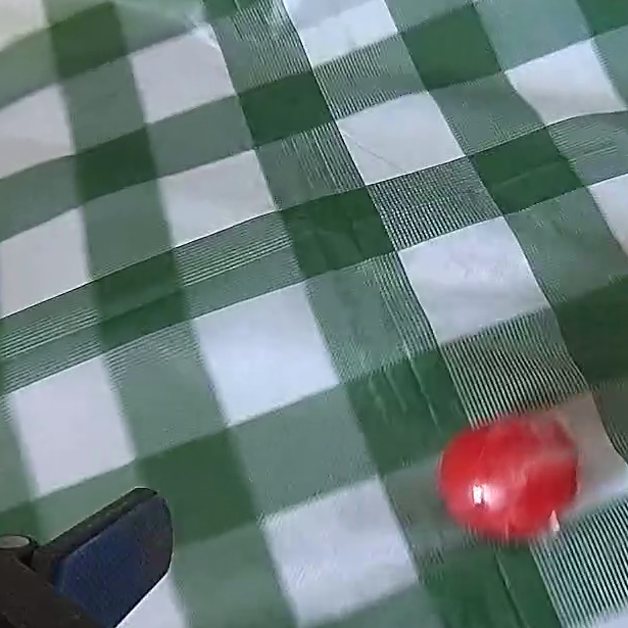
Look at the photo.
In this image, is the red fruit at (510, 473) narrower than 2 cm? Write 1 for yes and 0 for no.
0
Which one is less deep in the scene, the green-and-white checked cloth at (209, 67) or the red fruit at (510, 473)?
The red fruit
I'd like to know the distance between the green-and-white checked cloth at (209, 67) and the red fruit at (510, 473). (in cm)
17.4 cm
